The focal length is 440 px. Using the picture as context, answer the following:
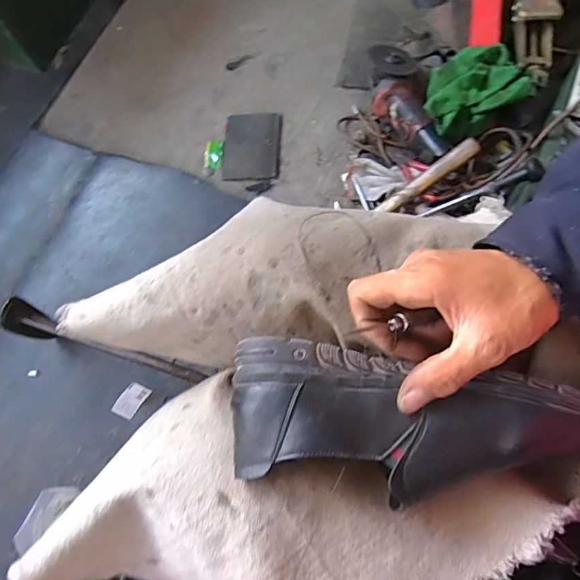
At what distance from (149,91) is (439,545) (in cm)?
94.1

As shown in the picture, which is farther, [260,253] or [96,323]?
[96,323]

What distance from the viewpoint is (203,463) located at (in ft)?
0.973

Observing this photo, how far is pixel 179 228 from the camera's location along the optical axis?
2.623 ft

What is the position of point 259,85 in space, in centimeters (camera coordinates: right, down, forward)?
(-6.3, -42.0, 91.6)

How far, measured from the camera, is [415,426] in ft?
0.880

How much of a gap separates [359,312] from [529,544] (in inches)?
6.78

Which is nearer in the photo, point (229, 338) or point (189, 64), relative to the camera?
point (229, 338)

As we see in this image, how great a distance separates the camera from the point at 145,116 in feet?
2.958

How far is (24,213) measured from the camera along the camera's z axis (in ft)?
2.738

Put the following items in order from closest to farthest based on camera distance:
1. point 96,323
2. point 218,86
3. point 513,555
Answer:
point 513,555 → point 96,323 → point 218,86

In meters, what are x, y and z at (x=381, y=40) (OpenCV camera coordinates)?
(0.190, -0.517, 0.934)

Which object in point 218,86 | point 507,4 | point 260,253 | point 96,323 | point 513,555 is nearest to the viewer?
point 513,555

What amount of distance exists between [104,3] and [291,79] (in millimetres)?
453

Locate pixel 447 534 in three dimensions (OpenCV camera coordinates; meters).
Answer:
(0.100, 0.156, 0.280)

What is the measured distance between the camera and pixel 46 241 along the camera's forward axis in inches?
32.34

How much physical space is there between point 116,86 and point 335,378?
88.9 centimetres

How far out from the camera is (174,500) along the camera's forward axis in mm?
284

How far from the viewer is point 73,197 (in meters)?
0.851

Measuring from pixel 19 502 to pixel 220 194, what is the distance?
2.013ft

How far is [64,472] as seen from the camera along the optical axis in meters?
0.683

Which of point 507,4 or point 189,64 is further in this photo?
point 189,64

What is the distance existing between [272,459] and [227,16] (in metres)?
0.990
